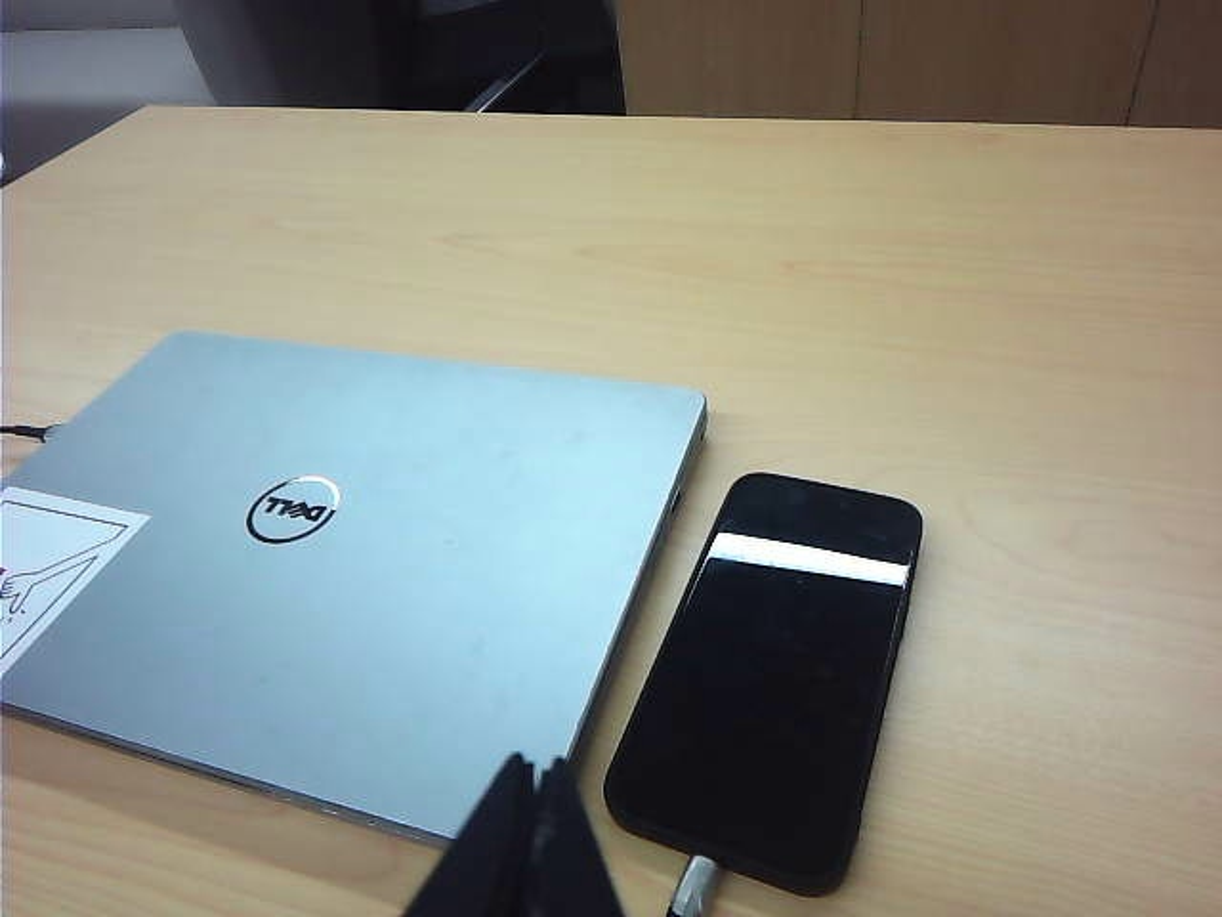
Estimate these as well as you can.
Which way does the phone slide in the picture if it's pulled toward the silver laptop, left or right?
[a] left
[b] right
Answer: a
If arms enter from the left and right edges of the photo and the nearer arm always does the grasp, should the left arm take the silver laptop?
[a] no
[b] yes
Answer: b
